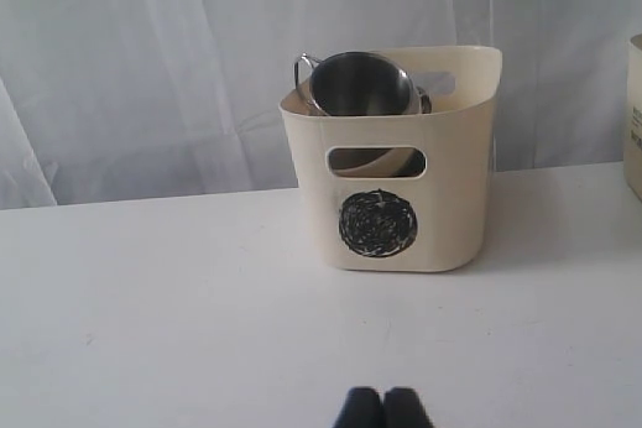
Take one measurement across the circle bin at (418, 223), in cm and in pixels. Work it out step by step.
True size ≈ 15.8 cm
Edges: (293, 158), (490, 158)
Size in pixels = 490 − 293 = 197 px
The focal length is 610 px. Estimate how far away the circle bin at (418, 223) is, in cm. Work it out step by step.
Distance = focal length × true size ÷ size in pixels = 610 × 15.8 ÷ 197 = 48.9 cm
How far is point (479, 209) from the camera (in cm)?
51.0
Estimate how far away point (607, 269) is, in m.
0.507
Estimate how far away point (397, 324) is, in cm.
46.5
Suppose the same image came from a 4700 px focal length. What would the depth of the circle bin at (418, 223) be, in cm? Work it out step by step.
Distance = focal length × true size ÷ size in pixels = 4700 × 15.8 ÷ 197 = 377.0 cm
